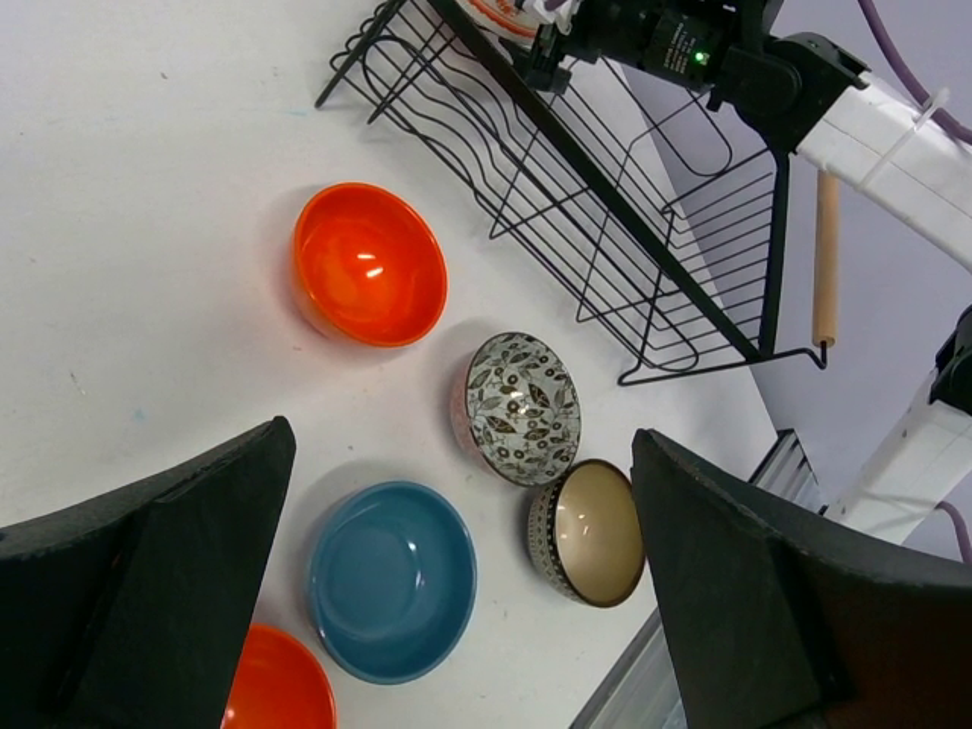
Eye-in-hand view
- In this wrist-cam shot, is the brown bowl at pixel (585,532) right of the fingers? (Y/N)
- Y
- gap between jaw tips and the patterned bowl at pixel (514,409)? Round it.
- 0.35 m
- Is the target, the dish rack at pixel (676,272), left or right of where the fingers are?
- right
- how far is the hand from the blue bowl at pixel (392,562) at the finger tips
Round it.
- 0.28 m
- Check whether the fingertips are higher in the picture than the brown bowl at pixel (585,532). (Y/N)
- Y
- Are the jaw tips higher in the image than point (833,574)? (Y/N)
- Y
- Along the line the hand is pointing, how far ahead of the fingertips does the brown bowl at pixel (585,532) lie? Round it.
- 0.13 m
